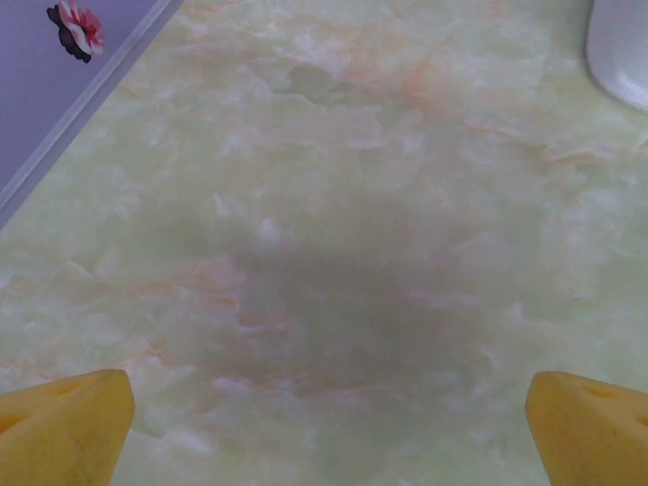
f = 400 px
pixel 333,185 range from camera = 19.9 centimeters
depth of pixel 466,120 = 21.1 centimeters
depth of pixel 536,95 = 21.6 centimeters
